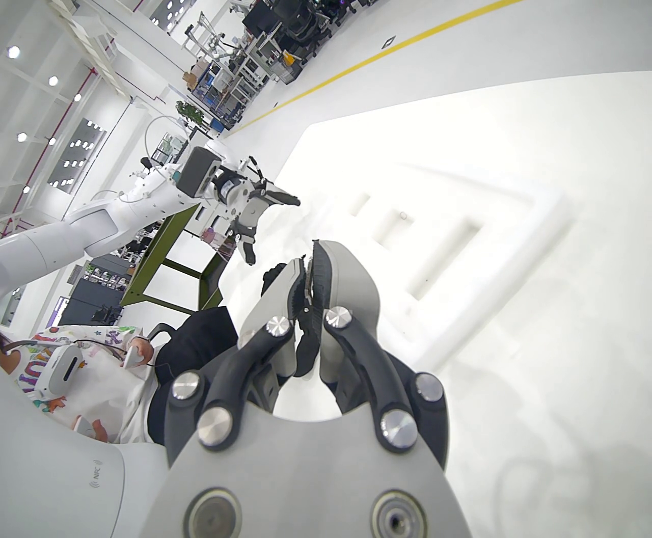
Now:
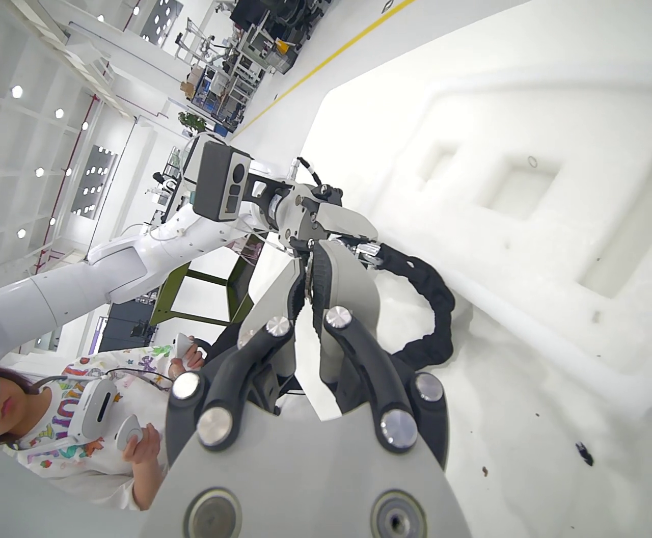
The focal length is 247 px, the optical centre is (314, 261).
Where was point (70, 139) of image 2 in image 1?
[59, 108]
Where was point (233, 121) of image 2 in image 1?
[230, 119]
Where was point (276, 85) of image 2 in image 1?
[277, 94]
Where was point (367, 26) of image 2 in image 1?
[368, 57]
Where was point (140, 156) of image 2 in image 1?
[130, 137]
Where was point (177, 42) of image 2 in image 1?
[187, 33]
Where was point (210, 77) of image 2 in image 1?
[214, 72]
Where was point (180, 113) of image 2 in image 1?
[178, 101]
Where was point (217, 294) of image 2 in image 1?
[190, 285]
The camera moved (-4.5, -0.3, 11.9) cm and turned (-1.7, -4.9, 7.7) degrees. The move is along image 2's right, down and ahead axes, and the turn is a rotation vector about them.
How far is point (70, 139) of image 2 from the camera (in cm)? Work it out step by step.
In image 1: (59, 108)
Lens distortion: too large to triangulate
Depth by eye ~ 511.5 cm
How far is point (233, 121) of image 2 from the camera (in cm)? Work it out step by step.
In image 1: (230, 119)
Lens distortion: small
With the camera's turn undone = (230, 119) rotated by (1.7, 4.9, -7.7) degrees = (233, 124)
Disparity in y = 124 - 121 = 3 px, too small to triangulate
Depth by eye ~ 528.8 cm
